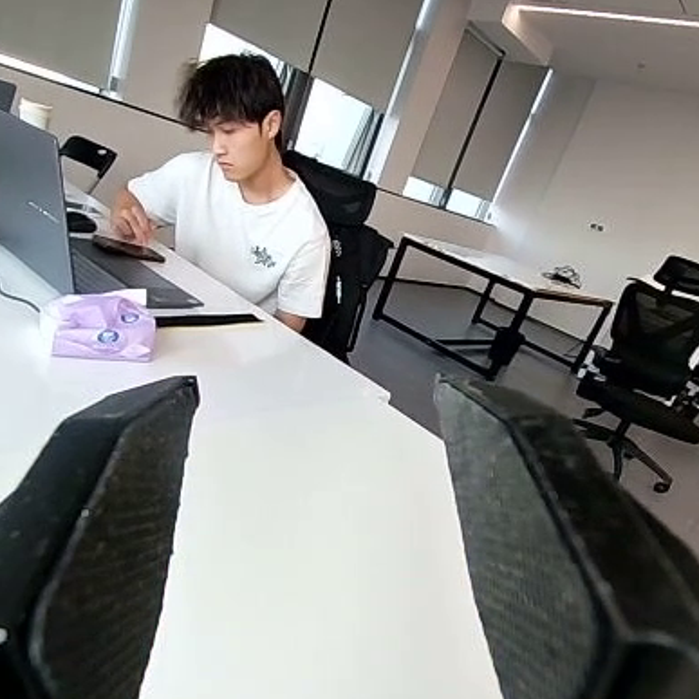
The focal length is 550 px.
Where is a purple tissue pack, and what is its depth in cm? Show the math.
Position in the image: (89, 326)
Opposite edges: (96, 357), (99, 294)
Size in pixels = √((99 − 96)² + (357 − 294)²) = 63 px
Actual size ≈ 7.6 cm
Depth = focal length × actual size / size in pixels = 550 × 7.6 / 63 = 66.3 cm
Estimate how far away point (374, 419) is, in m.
0.755
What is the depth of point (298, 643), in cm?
38.5
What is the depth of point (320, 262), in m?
1.135
